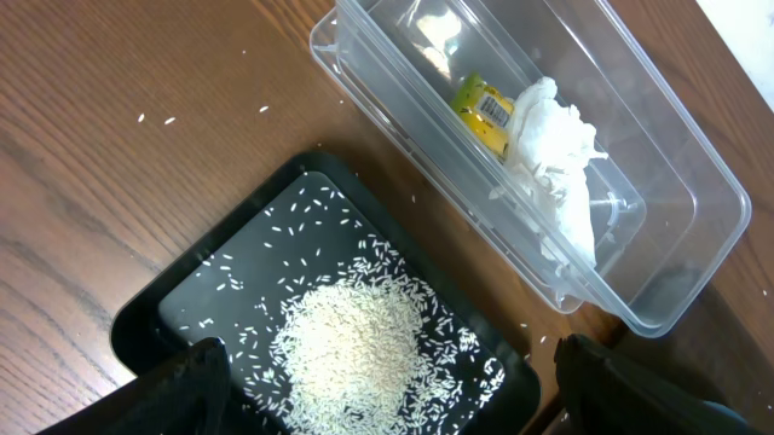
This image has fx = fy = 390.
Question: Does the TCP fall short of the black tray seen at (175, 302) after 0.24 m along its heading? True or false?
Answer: false

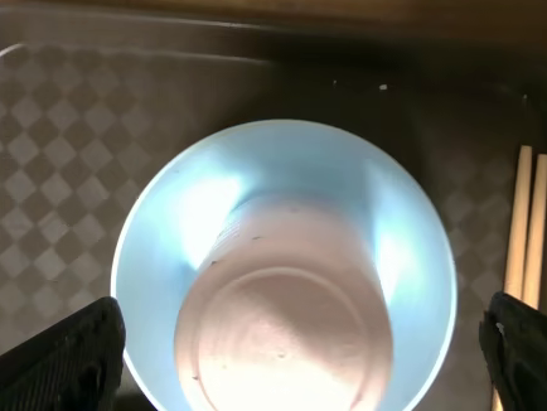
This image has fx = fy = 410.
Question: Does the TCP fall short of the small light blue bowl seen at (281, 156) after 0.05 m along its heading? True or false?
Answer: true

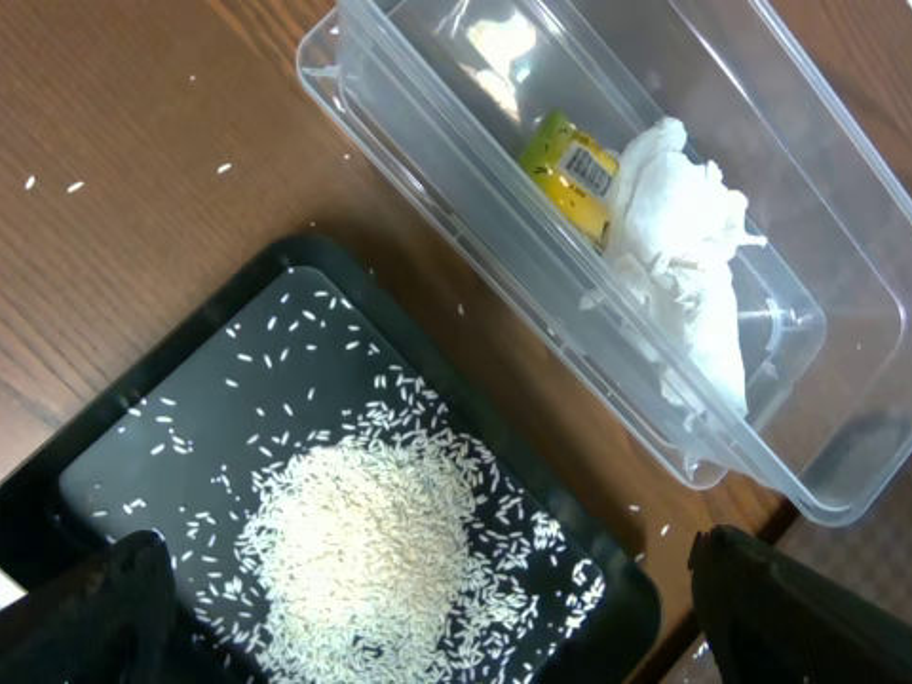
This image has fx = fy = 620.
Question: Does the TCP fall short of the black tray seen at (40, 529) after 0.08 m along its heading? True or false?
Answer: true

